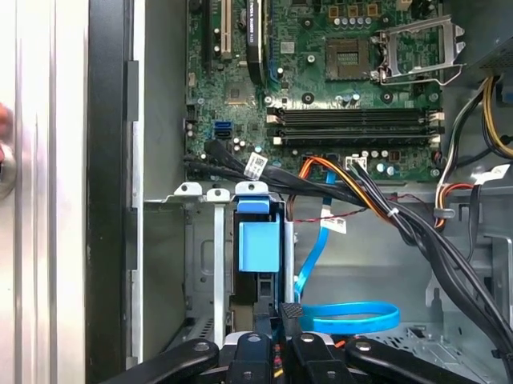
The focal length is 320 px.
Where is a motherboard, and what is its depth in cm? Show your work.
Pixel: (292, 82)
Edge pixels: (187, 91), (440, 91)
Apparent size = 440 - 187 = 253 px
Physical size ≈ 24.2 cm
Depth = focal length * physical size / apparent size = 320 * 24.2 / 253 = 30.6 cm
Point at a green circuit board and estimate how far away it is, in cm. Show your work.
Pixel: (301, 31)
Edge pixels: (187, 87), (439, 91)
Apparent size = sqrt((439 - 187)^2 + (91 - 87)^2) = 252 px
Physical size ≈ 24.1 cm
Depth = focal length * physical size / apparent size = 320 * 24.1 / 252 = 30.6 cm
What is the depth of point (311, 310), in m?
0.172
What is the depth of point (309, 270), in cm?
24.1
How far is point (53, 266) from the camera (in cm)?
34.2
